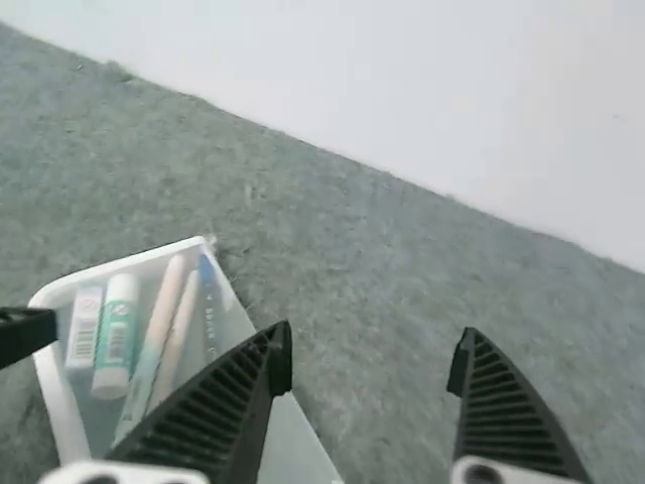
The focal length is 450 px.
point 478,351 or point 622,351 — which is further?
point 622,351

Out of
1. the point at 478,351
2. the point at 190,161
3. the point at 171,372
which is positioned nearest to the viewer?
the point at 478,351

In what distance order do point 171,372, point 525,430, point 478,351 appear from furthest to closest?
1. point 171,372
2. point 478,351
3. point 525,430

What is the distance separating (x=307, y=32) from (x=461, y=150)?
0.183m

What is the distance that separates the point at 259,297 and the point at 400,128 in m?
0.228

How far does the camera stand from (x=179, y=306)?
1.072 feet

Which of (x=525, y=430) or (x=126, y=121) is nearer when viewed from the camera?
(x=525, y=430)

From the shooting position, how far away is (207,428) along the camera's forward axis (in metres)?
0.091

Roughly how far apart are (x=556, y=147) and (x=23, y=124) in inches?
19.37

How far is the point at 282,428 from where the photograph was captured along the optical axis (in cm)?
27.7

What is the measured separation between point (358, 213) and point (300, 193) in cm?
5.7

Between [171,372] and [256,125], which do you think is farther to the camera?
[256,125]

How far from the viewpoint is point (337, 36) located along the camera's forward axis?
41.3 cm

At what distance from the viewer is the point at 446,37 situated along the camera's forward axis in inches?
15.17

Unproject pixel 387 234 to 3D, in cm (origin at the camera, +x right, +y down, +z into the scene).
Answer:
(5.0, -0.7, 40.6)

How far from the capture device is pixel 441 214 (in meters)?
0.435

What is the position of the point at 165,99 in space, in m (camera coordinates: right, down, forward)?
(-0.174, -0.150, 0.479)

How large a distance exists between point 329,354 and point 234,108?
30.7 centimetres

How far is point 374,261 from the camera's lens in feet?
1.258

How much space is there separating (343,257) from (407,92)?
17.2cm

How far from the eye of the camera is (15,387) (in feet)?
0.893

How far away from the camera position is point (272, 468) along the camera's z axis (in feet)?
0.859

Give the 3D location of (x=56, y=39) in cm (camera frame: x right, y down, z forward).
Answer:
(-31.1, -22.9, 51.4)
